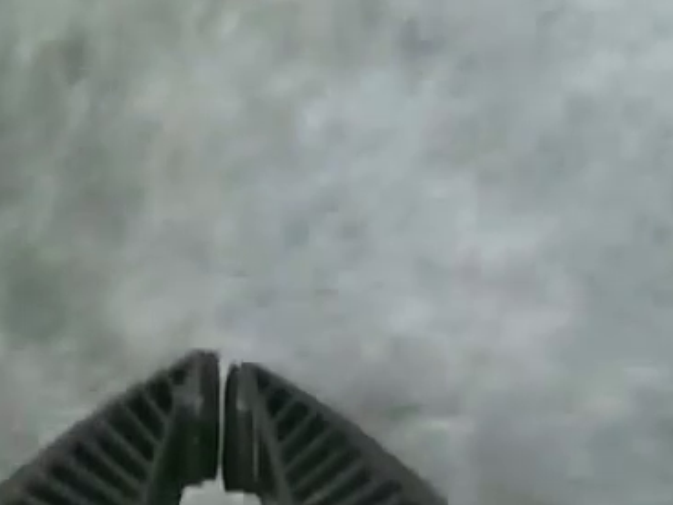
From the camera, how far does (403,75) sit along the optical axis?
0.175m

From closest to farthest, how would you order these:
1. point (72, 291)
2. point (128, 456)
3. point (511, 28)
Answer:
point (128, 456)
point (72, 291)
point (511, 28)

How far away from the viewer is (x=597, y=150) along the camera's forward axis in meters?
0.177

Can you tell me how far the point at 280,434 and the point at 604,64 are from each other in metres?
0.115

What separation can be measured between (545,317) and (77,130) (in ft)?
0.333

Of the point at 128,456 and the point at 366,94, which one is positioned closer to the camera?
the point at 128,456

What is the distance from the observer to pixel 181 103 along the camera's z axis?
0.168 m

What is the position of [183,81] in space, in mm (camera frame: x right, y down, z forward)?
(-32, -35, 169)

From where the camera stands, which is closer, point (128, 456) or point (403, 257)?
point (128, 456)

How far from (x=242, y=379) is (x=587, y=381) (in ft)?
0.256

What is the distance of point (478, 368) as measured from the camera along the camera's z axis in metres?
0.165

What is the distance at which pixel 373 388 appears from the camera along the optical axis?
162 millimetres

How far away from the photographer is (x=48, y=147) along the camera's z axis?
0.163 m

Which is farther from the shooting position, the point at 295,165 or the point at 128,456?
the point at 295,165

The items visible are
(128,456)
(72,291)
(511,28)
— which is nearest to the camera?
(128,456)

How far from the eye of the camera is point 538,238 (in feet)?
0.562

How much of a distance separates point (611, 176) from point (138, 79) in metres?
0.100

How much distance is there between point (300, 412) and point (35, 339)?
6.7 cm

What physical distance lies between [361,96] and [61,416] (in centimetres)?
8.8

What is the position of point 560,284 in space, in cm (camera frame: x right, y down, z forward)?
(4.5, 0.6, 17.0)

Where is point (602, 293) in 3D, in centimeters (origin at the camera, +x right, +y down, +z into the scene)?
(5.4, 0.8, 17.1)

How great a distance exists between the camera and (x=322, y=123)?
17.1 centimetres

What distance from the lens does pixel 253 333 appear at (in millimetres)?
161
